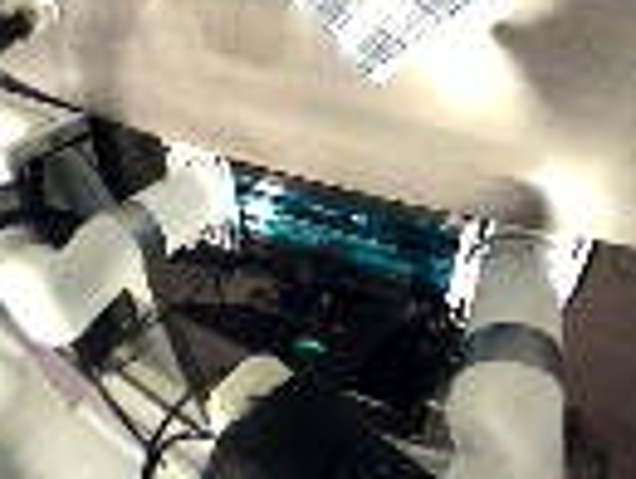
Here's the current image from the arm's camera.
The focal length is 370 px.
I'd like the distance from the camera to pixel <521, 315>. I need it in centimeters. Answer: around 29.4 centimeters
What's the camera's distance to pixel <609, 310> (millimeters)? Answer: around 1074 millimeters
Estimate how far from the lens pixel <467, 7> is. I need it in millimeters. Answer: around 200 millimeters
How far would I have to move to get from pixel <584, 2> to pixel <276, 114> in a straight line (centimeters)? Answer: around 26.5 centimeters
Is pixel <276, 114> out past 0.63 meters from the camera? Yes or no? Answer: no
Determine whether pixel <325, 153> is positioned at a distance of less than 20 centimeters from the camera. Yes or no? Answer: no
